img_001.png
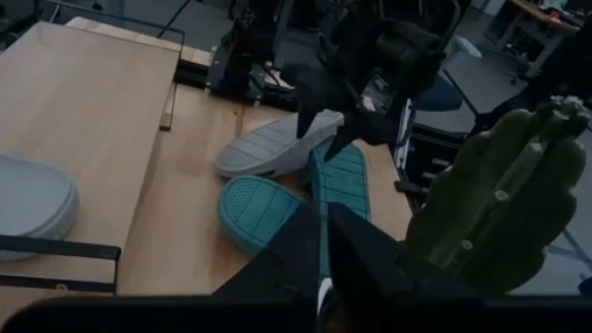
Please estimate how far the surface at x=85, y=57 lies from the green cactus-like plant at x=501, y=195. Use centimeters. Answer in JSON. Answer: {"answer_cm": 51}
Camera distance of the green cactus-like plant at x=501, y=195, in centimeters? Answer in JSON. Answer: {"answer_cm": 18}
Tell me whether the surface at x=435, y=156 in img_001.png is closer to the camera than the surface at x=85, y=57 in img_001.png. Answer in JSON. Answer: {"answer": false}
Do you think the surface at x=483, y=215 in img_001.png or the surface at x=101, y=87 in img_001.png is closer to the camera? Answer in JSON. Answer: {"answer": "surface at x=483, y=215 in img_001.png"}
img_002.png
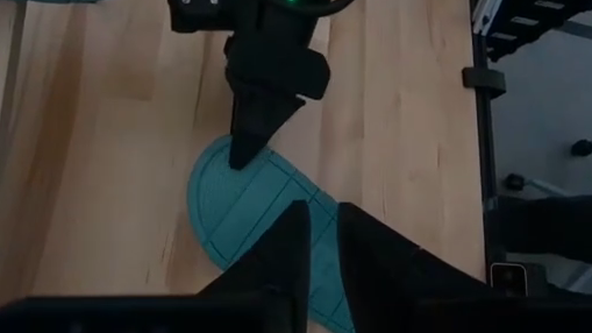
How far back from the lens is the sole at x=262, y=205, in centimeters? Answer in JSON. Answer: {"answer_cm": 31}
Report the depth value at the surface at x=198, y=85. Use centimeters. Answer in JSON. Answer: {"answer_cm": 39}
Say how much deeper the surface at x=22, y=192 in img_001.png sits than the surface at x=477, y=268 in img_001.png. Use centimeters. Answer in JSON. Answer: {"answer_cm": 8}
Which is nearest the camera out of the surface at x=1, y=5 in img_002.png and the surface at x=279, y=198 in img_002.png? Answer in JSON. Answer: {"answer": "surface at x=1, y=5 in img_002.png"}
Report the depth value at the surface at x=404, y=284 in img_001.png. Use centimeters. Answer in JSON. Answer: {"answer_cm": 6}
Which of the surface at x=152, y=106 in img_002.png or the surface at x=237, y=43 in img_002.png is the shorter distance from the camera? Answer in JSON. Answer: {"answer": "surface at x=237, y=43 in img_002.png"}
